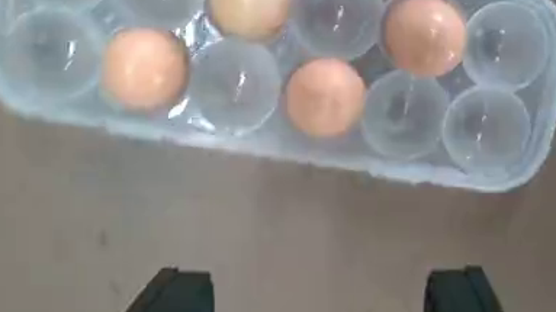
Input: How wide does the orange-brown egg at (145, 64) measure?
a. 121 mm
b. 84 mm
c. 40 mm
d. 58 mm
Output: c
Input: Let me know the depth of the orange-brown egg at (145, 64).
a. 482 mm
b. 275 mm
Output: b
